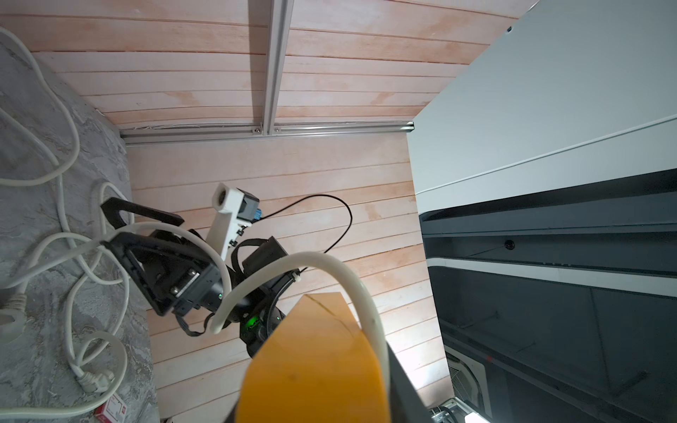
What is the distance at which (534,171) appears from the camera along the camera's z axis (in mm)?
1470

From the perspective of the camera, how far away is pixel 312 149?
0.813m

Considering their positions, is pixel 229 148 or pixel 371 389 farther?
pixel 229 148

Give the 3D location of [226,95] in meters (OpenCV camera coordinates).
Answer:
(-0.260, -0.279, 0.584)

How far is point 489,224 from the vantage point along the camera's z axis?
2258mm

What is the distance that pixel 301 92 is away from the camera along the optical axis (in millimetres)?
629

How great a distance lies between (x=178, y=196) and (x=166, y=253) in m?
0.514

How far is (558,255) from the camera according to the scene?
2051mm

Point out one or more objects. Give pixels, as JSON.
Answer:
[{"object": "cord", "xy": [330, 262]}]

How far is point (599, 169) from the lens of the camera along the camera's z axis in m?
1.218

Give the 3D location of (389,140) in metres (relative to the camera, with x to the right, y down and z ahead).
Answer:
(0.219, -0.275, 0.918)

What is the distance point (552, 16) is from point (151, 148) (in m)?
1.883

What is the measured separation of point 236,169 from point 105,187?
1.005 ft

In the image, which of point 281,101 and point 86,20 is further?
point 281,101

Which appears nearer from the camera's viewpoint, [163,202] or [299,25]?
[299,25]

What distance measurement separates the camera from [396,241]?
2.968 feet

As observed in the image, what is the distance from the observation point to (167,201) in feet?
2.184

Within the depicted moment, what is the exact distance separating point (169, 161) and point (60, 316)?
1.457 ft
